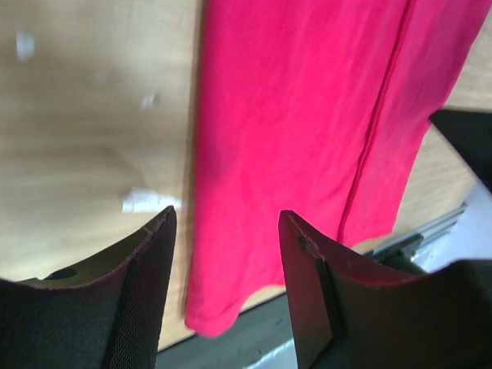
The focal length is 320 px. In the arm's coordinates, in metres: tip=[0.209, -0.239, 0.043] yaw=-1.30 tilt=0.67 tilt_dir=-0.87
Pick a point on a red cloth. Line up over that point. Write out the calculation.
Red cloth: pixel (327, 72)
Going straight down, the gripper lands at: (197, 184)
Offset right in the image ~ 0.088 m
Offset up in the image ~ 0.044 m
Image right, in the arm's axes = (cos(yaw), sin(yaw)) = (cos(-1.30), sin(-1.30)) = (0.267, -0.964)
Image up, in the arm's axes = (-sin(yaw), cos(yaw)) = (0.964, 0.267)
Move = offset right * image right + offset up * image up = 0.088 * (0.267, -0.964) + 0.044 * (0.964, 0.267) = (0.066, -0.073) m
Goal = tip + move = (0.209, -0.239) + (0.066, -0.073) = (0.275, -0.312) m
Length of the move = sqrt(0.066**2 + (-0.073)**2) = 0.098 m
Lined up before moving (within 0.02 m)? 0.098 >= 0.02, so no
